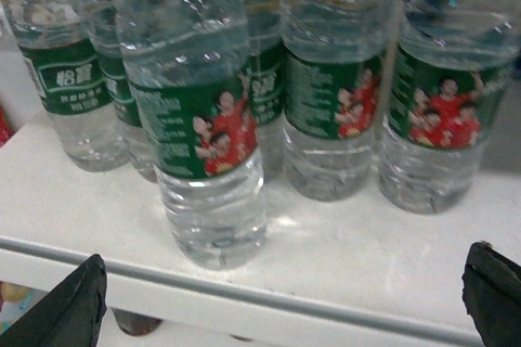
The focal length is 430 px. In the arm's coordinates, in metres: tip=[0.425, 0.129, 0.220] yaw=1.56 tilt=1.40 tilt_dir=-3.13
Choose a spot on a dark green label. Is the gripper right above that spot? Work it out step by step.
Dark green label: pixel (202, 104)
Spot straight below the gripper: below the image
Offset right in the image ≈ -0.030 m
Offset up in the image ≈ 0.107 m
Image right, in the arm's axes = (cos(yaw), sin(yaw)) = (cos(1.56), sin(1.56)) = (0.011, 1.000)
Image up, in the arm's axes = (-sin(yaw), cos(yaw)) = (-1.000, 0.011)
Move = offset right × image right + offset up × image up = -0.030 × (0.011, 1.000) + 0.107 × (-1.000, 0.011) = (-0.107, -0.029) m
Target = tip + move = (0.425, 0.129) + (-0.107, -0.029) = (0.318, 0.100) m
Distance to move = √((-0.107)² + (-0.029)²) = 0.111 m
Lined up (within 0.02 m)? 0.111 ≥ 0.02, so no
